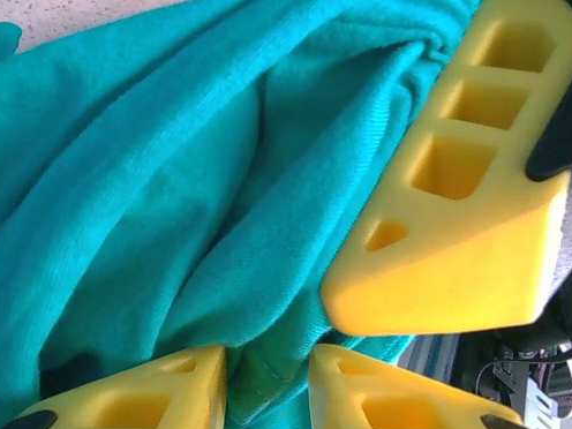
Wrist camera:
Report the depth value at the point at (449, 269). 6.9 cm
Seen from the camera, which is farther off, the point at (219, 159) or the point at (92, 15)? The point at (92, 15)
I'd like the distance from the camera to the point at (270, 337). 8.5 cm
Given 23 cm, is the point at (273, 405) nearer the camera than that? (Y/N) Y
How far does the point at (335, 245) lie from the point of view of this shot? 7.6 cm
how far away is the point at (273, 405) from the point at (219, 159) 5.2 cm
